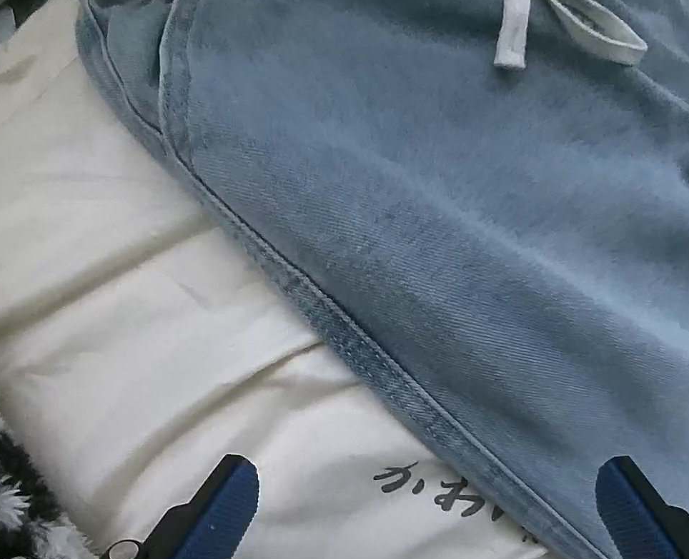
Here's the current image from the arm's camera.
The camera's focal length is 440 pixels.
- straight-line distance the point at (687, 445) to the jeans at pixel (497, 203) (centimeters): 16.4
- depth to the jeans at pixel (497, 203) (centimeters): 17.8
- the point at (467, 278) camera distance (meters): 0.167
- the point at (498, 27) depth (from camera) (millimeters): 185
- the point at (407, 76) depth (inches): 7.3
